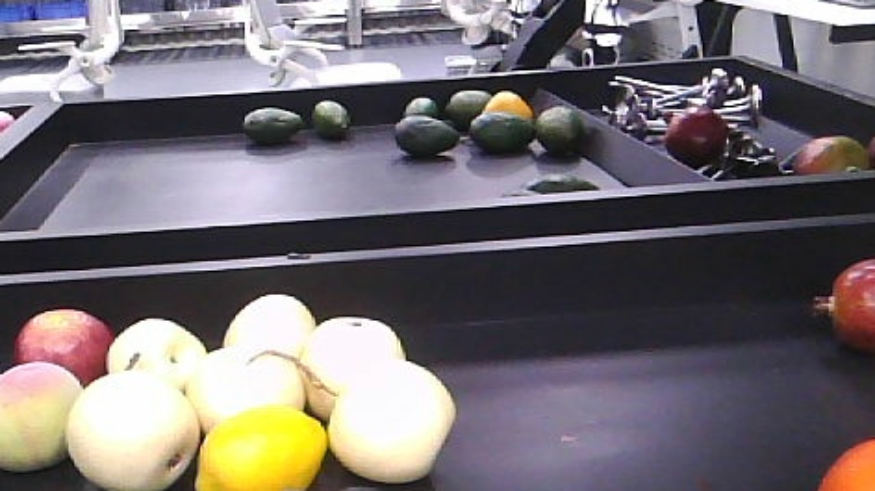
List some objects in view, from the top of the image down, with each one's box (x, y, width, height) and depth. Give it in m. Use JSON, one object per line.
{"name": "green avocado", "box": [445, 89, 46, 43], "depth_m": 1.494}
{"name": "orange fruit", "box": [484, 91, 50, 28], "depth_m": 1.420}
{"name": "green avocado", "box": [311, 100, 39, 41], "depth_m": 1.509}
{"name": "green avocado", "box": [243, 107, 61, 39], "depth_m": 1.493}
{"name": "green avocado", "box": [469, 111, 65, 43], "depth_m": 1.365}
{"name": "green avocado", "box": [395, 115, 65, 42], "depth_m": 1.365}
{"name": "red apple", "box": [15, 308, 100, 77], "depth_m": 0.726}

